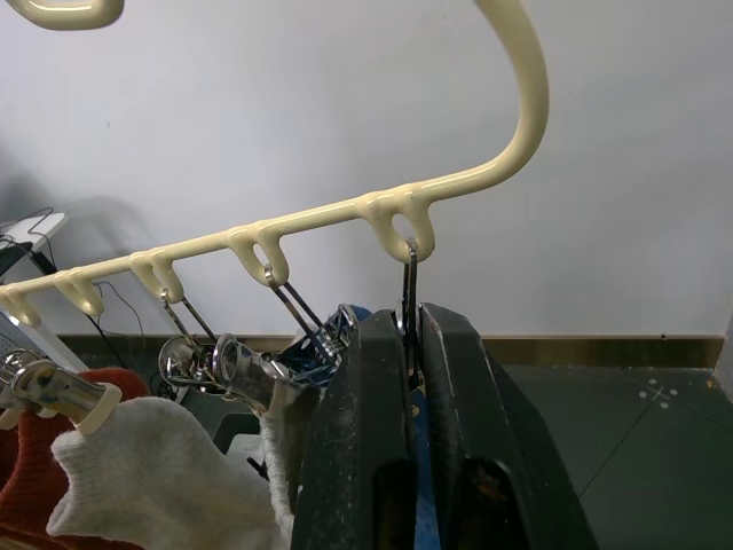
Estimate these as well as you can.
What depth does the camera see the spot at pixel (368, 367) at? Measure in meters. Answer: 0.074 meters
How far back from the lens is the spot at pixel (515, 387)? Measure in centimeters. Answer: 7.2 centimeters
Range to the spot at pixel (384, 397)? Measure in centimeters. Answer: 6.8 centimeters
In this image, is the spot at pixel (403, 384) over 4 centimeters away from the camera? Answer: yes
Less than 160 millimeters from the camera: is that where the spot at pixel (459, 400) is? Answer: yes
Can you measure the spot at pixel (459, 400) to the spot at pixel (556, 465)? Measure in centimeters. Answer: 1.6 centimeters
